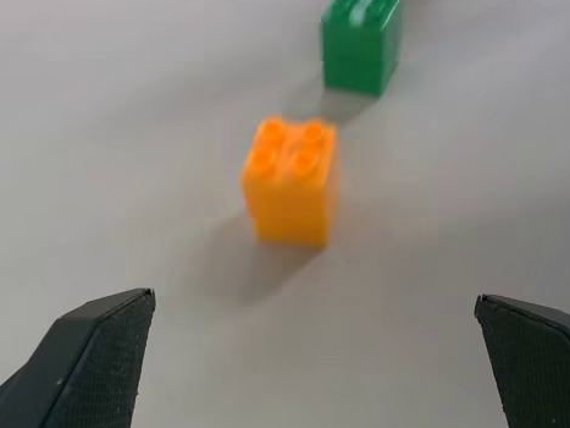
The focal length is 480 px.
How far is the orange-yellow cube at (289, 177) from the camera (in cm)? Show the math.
Real span ≈ 4.9 cm
Opposite edges: (286, 241), (293, 124)
Span in the image = sqrt((293 - 286)^2 + (241 - 124)^2) = 117 px
Distance from the camera = focal length * real span / span in the image = 480 * 4.9 / 117 = 20.1 cm
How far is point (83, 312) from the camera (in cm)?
8.1
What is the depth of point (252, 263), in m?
0.207
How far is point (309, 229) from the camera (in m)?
0.201
